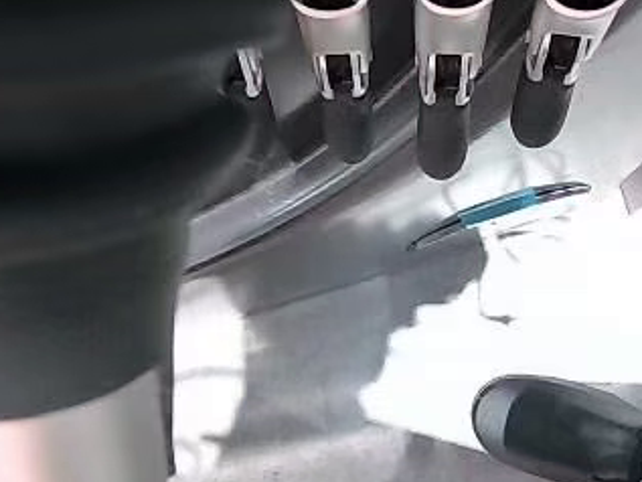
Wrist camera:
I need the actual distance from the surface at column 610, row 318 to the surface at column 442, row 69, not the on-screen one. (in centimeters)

around 43.6 cm

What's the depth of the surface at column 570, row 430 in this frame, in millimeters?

around 475 mm

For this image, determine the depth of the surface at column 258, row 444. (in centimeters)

around 57.9 cm

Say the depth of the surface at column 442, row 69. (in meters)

around 0.155 m

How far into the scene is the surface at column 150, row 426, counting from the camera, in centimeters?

around 7.6 cm

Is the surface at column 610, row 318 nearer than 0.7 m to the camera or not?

yes

